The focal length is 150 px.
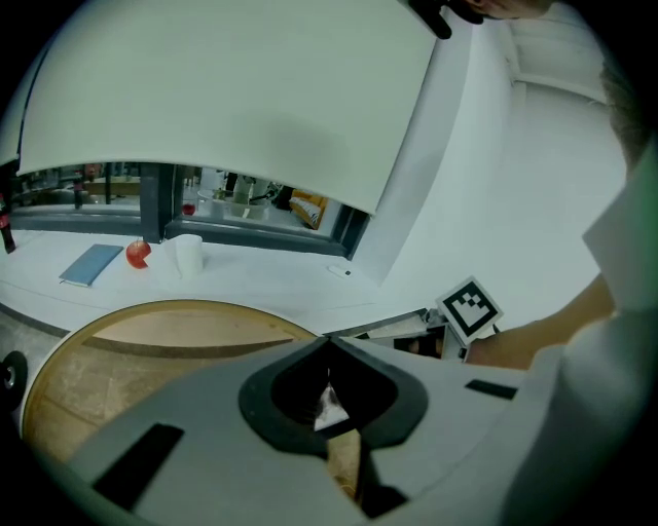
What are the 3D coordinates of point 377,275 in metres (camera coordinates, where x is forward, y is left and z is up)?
(0.724, -0.227, -0.064)

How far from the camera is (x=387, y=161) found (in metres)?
0.592

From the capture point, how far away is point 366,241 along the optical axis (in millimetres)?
791

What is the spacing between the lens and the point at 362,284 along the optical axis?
68.9 cm

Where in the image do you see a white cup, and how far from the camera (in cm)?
(189, 255), 34.6 cm

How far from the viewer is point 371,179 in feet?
1.996

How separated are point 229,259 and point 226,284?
0.136 metres

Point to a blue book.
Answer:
[90, 264]

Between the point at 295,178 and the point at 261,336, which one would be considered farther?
the point at 295,178

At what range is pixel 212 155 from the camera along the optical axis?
0.329 meters

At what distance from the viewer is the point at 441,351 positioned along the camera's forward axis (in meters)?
0.135

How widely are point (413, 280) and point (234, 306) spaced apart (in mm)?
889

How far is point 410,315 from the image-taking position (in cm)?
124.4

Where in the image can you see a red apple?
(139,253)

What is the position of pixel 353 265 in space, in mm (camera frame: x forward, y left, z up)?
(836, -124, -17)

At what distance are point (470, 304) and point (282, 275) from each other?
1.709 feet

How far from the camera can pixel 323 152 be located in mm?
471

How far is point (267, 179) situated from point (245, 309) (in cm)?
39.5

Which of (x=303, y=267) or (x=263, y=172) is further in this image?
(x=303, y=267)

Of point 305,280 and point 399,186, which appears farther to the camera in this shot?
point 399,186
